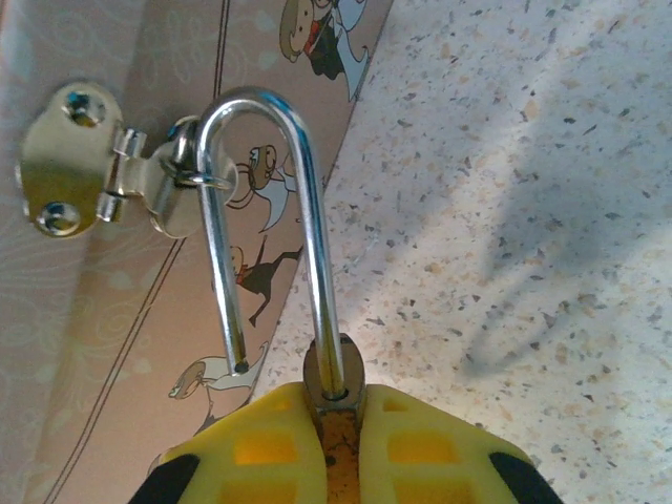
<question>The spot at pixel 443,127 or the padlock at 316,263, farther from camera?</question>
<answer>The spot at pixel 443,127</answer>
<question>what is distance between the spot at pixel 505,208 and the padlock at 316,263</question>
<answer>0.060 m</answer>
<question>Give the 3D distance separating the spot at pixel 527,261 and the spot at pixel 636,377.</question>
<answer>0.034 m</answer>
